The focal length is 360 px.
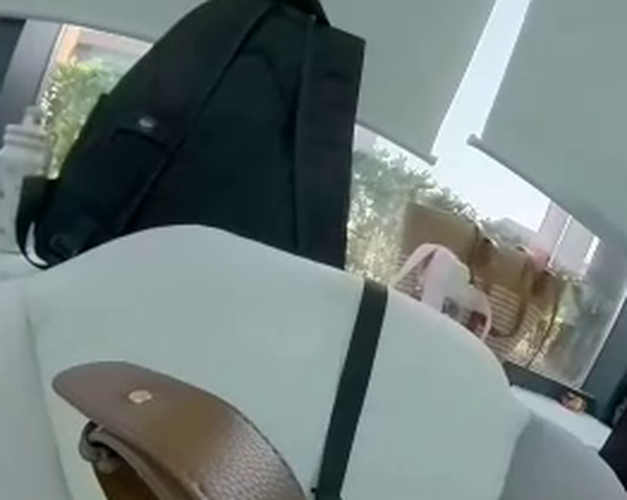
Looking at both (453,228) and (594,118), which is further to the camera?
(594,118)

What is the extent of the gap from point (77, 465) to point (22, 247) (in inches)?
10.63

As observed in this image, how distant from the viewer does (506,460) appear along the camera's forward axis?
29.9 centimetres

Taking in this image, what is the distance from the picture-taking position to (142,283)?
248mm

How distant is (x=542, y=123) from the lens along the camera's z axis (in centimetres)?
64.5

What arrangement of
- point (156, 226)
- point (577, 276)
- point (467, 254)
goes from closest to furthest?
point (156, 226)
point (467, 254)
point (577, 276)

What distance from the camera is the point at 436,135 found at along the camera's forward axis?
2.277 feet

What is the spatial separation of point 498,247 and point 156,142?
0.525 metres

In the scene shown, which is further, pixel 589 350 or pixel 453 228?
pixel 589 350

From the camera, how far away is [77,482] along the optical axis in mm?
164

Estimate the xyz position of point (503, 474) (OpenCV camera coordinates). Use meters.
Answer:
(0.199, 0.215, 0.289)

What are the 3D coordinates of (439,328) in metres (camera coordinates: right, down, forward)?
(0.125, 0.073, 0.342)

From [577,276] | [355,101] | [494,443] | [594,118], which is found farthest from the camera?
[577,276]

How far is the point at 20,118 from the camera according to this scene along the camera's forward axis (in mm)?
557

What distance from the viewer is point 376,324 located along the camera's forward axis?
31.4 centimetres

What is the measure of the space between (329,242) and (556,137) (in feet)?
1.764

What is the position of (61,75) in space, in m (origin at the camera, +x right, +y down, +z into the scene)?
(-0.448, -0.351, 0.601)

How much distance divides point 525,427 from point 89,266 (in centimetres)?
44.0

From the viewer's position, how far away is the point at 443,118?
68.8 cm

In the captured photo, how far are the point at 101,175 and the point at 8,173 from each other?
0.487ft

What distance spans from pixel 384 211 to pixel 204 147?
49.0 cm

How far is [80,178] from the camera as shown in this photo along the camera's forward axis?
0.367 m

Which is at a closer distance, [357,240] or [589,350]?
[357,240]
